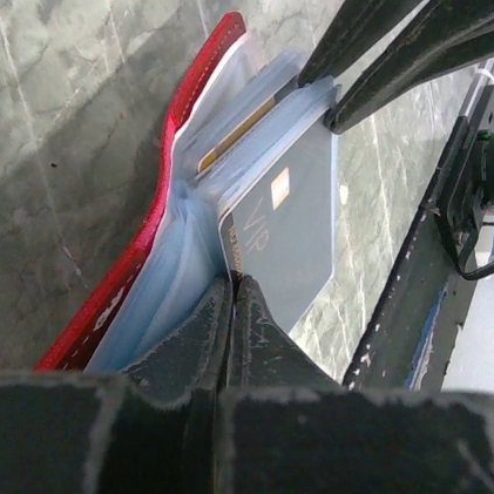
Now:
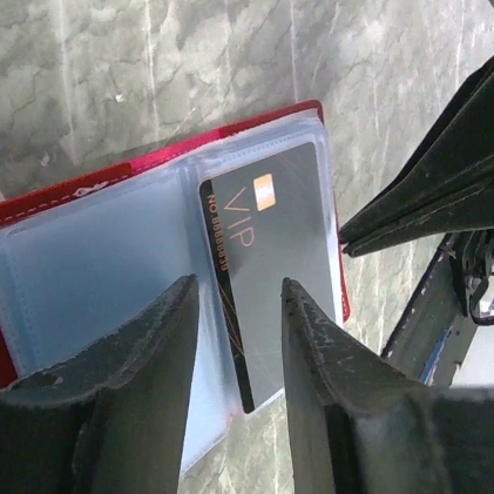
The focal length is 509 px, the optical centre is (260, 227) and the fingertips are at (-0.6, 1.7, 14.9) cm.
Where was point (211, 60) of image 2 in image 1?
[92, 32]
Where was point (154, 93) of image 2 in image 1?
[17, 78]
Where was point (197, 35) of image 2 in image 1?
[67, 4]
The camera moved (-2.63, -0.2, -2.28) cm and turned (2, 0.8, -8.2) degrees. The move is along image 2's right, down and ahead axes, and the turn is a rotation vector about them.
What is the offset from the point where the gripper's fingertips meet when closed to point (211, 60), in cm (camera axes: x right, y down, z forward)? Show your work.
Same point in image 1: (92, 32)
Lens distortion: small
Corrected for the turn = (92, 32) rotated by (-2, -0.8, 8.2) degrees = (114, 29)
Disparity in x = 114 - 211 = -97 px
Pixels from centre = 114 - 260 = -146 px
Depth = (focal length × move right - pixels from centre × move ahead) / disparity = (509 × (-2.63) - (-146) × (-2.28)) / (-97) = (-1338.67 - 332.88) / (-97) = -1671.55 / (-97) = 17.2 cm
Right of the camera = (x - centre x) × depth / focal length = (211 - 260) × 17.2 / 509 = -1.7 cm
Down from the camera = (y - centre y) × depth / focal length = (60 - 227) × 17.2 / 509 = -5.6 cm
From the fingertips = (right, down, depth) - fingertips = (-1.7, -5.6, 17.2) - (-0.6, 1.7, 14.9) = (-1.1, -7.3, 2.3) cm
If I closed now, would that point be between the fingertips? no
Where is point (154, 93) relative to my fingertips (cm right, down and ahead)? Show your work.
Same point in image 1: (17, 78)
Lens distortion: small
Corrected for the turn = (17, 78) rotated by (-2, -0.8, 8.2) degrees = (33, 63)
Disparity in x = 33 - 154 = -121 px
Pixels from centre = 33 - 260 = -227 px
Depth = (focal length × move right - pixels from centre × move ahead) / disparity = (509 × (-2.63) - (-227) × (-2.28)) / (-121) = (-1338.67 - 517.56) / (-121) = -1856.23 / (-121) = 15.3 cm
Right of the camera = (x - centre x) × depth / focal length = (154 - 260) × 15.3 / 509 = -3.2 cm
Down from the camera = (y - centre y) × depth / focal length = (93 - 227) × 15.3 / 509 = -4.0 cm
From the fingertips = (right, down, depth) - fingertips = (-3.2, -4.0, 15.3) - (-0.6, 1.7, 14.9) = (-2.6, -5.7, 0.4) cm
If I closed now, would that point be between the fingertips? no
